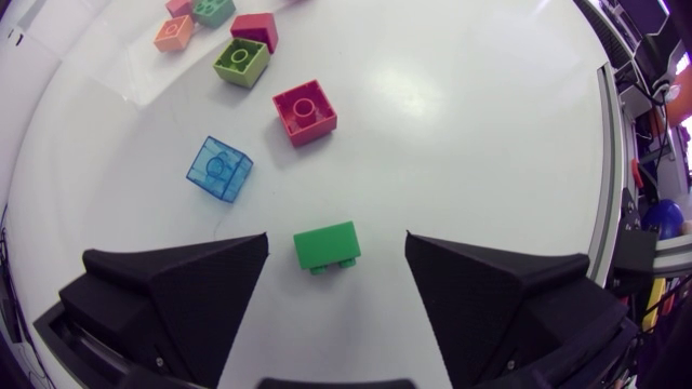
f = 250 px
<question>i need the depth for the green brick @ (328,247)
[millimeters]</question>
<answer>121 mm</answer>
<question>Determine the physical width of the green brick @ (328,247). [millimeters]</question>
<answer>19 mm</answer>
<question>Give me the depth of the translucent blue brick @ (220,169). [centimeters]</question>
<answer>14.0 cm</answer>
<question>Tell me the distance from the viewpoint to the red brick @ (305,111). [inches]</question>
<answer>6.2 in</answer>
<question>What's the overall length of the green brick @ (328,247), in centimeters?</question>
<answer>3.1 cm</answer>
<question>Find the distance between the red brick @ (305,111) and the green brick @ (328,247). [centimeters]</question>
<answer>8.9 cm</answer>
